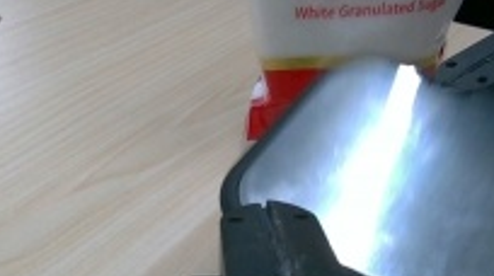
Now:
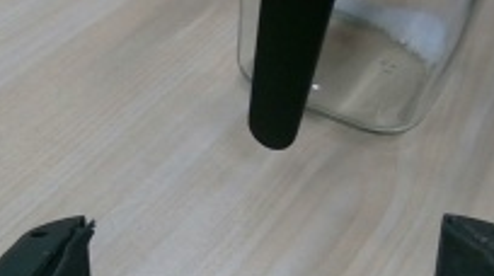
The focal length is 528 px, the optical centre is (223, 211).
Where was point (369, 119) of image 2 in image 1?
out of view
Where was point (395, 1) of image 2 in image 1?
out of view
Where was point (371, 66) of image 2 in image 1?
out of view
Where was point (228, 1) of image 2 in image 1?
hidden
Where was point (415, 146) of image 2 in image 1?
out of view
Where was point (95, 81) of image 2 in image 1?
out of view
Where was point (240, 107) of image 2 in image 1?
out of view
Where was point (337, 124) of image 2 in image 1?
out of view
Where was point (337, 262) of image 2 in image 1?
out of view
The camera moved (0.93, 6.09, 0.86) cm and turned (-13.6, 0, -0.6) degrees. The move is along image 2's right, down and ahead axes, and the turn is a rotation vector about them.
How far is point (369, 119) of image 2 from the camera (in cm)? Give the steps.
Match in image 1: out of view, so can't triangulate
Estimated depth ≈ 18.2 cm
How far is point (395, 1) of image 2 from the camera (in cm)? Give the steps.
Match in image 1: out of view, so can't triangulate
Estimated depth ≈ 14.4 cm
